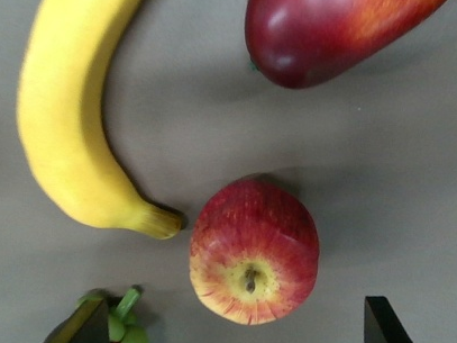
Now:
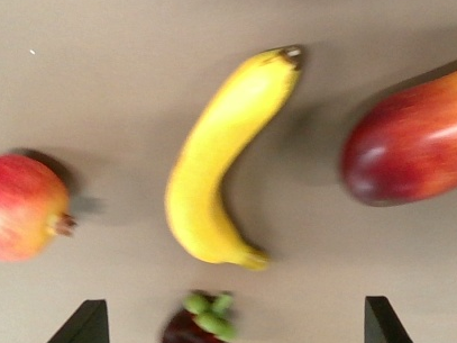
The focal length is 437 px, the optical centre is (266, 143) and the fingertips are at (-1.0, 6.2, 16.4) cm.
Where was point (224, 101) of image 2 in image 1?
out of view
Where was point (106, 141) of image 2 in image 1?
out of view
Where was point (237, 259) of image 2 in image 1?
[136, 221]
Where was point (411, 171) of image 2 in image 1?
[337, 19]
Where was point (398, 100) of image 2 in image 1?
out of view
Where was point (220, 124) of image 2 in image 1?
out of view
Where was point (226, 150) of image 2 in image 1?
[91, 26]
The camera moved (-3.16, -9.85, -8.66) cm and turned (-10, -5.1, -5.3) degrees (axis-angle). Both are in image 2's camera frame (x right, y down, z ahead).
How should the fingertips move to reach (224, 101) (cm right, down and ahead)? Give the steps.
Same point in image 1: out of view, so can't triangulate
Estimated depth ≈ 26.7 cm
Right of the camera = (x - centre x) * depth / focal length = (224 - 266) * 26.7 / 437 = -2.6 cm
Down from the camera = (y - centre y) * depth / focal length = (101 - 143) * 26.7 / 437 = -2.6 cm
From the fingertips = (right, down, depth) - fingertips = (-2.6, -2.6, 26.7) - (-1.0, 6.2, 16.4) = (-1.6, -8.8, 10.3) cm
Would the fingertips close on that exact spot? no
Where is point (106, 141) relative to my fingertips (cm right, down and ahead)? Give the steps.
Same point in image 1: out of view, so can't triangulate
Estimated depth ≈ 33.2 cm
Right of the camera = (x - centre x) * depth / focal length = (106 - 266) * 33.2 / 437 = -12.2 cm
Down from the camera = (y - centre y) * depth / focal length = (141 - 143) * 33.2 / 437 = -0.2 cm
From the fingertips = (right, down, depth) - fingertips = (-12.2, -0.2, 33.2) - (-1.0, 6.2, 16.4) = (-11.2, -6.4, 16.8) cm
Would the fingertips close on that exact spot? no
